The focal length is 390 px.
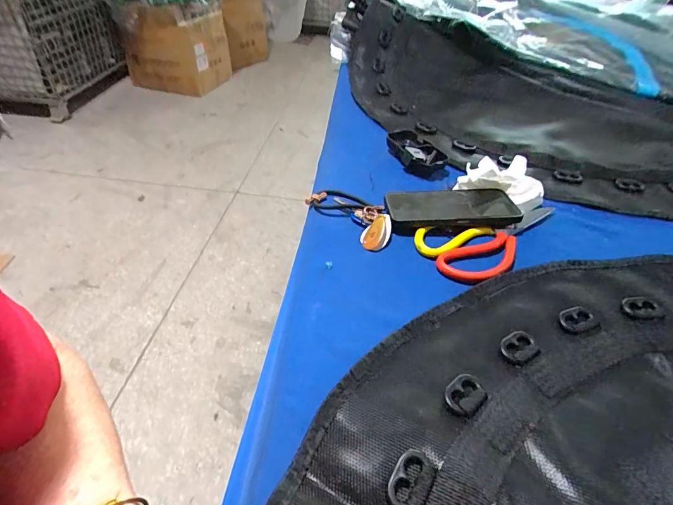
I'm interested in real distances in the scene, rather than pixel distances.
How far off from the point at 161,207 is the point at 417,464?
1749 millimetres

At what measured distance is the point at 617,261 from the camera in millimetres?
472

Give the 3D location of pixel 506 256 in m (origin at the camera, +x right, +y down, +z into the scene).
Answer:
(0.198, 0.005, 0.459)

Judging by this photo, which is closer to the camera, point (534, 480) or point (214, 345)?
point (534, 480)

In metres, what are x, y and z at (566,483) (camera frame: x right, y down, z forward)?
(0.162, 0.163, 0.277)

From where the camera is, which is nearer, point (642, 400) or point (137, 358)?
point (642, 400)

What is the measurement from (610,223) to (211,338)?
108.3 cm

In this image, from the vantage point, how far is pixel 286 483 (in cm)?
27.4

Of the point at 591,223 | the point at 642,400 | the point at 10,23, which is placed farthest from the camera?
the point at 10,23

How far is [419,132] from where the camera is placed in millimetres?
707

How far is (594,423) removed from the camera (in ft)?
1.03

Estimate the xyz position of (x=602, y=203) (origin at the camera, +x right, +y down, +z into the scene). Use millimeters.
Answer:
(381, -70, 566)

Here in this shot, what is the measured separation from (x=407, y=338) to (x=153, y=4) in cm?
277.4

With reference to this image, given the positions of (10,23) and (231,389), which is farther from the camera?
(10,23)

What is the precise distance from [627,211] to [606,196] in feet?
0.13

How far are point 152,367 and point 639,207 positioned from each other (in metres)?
1.22

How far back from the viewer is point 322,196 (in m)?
0.54

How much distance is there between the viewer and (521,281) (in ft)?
1.42

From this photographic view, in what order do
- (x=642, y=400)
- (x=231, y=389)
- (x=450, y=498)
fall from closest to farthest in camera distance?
(x=450, y=498), (x=642, y=400), (x=231, y=389)

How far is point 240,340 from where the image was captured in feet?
4.06

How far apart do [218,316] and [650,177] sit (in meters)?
1.18

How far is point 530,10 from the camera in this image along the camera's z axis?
4.044 ft

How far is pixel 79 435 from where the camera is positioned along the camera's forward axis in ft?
0.97
